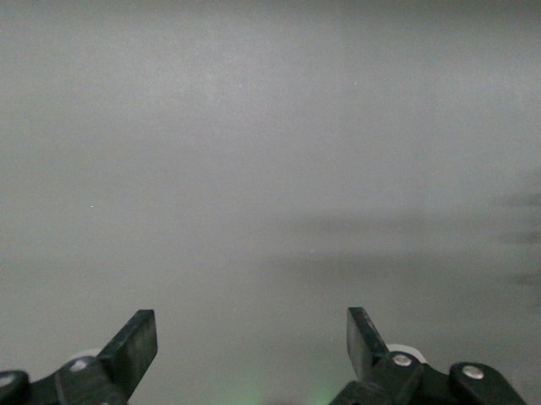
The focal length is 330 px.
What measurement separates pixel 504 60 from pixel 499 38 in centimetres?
3.4

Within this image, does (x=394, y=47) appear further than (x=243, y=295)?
No

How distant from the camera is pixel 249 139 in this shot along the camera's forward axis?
55.2 cm

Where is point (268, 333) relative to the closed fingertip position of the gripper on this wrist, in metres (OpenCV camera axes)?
(0.001, 0.184, 0.465)

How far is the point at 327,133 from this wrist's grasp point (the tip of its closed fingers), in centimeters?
43.6

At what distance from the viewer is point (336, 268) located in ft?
1.960

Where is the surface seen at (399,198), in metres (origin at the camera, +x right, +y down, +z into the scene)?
(0.219, -0.013, 0.567)

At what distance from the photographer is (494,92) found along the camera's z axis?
52.6cm

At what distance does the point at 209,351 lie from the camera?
2.101ft

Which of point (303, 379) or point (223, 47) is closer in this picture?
point (223, 47)

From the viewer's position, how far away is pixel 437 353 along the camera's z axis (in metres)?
0.629

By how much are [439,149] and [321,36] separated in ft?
0.882

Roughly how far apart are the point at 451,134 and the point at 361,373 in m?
0.526

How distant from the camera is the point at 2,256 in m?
0.608

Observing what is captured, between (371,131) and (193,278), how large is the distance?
41.2cm

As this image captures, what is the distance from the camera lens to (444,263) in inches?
23.27

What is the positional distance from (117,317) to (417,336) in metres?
0.577

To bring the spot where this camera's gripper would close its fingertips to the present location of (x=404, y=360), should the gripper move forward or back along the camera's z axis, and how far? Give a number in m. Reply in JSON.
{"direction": "back", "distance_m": 0.059}

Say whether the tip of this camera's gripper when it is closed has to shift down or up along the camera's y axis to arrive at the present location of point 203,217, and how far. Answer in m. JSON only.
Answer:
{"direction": "up", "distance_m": 0.042}

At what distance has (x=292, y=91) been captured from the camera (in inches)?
21.00

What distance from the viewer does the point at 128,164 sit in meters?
0.565

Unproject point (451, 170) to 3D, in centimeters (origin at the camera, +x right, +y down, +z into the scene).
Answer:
(30.4, -6.2, 55.5)

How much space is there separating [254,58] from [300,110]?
4.35 inches

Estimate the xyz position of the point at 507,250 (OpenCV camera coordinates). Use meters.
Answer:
(0.421, 0.079, 0.583)

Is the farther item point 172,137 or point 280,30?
point 172,137
